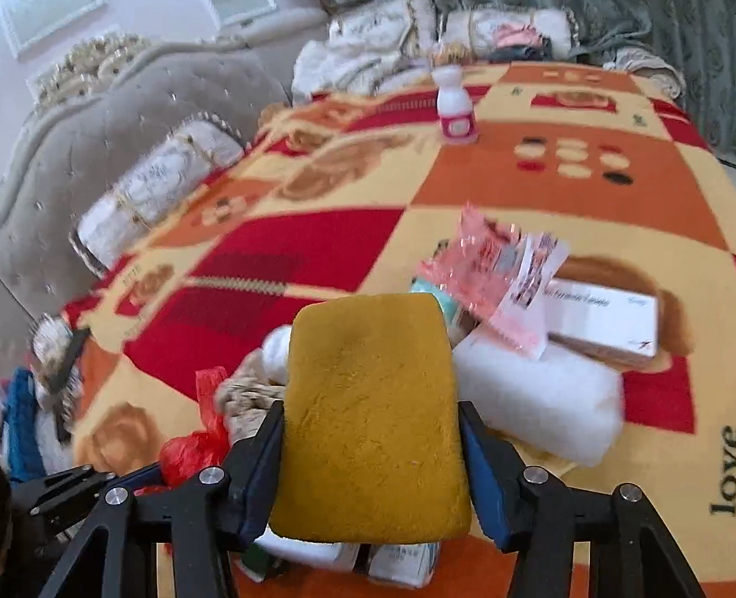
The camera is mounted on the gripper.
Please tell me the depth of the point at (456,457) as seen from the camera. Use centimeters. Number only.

9

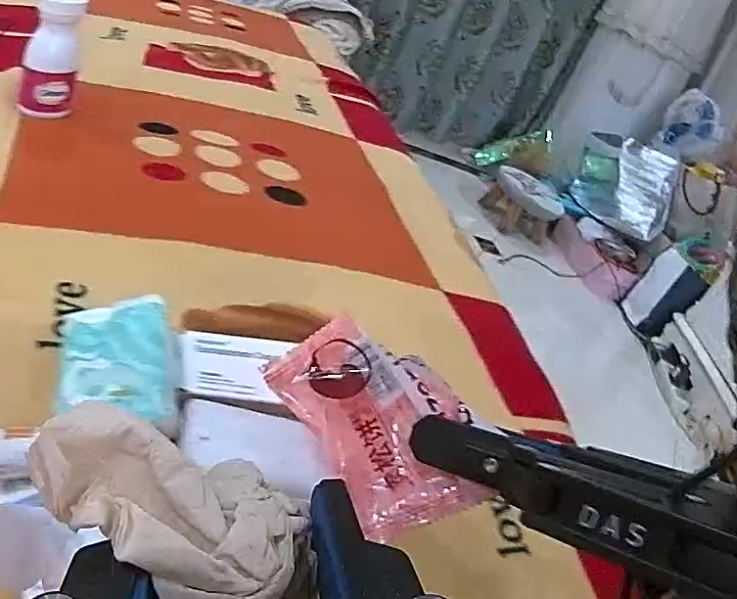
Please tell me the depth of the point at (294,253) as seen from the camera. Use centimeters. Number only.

43

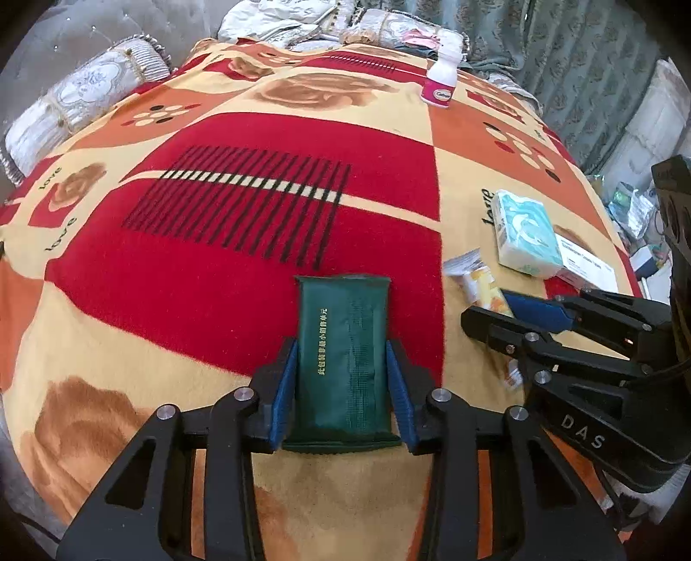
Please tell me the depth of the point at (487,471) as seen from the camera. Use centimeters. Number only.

10

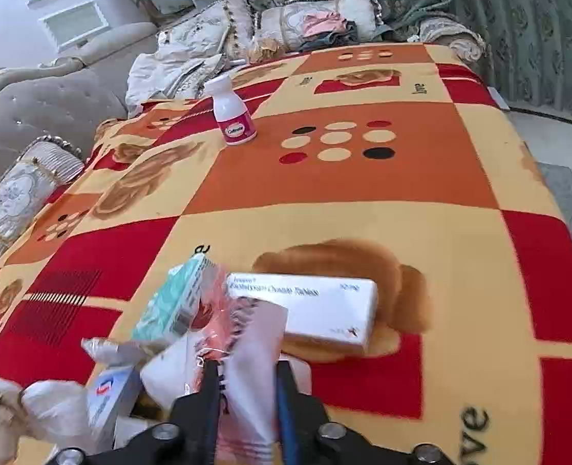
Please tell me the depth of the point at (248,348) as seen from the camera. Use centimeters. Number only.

10

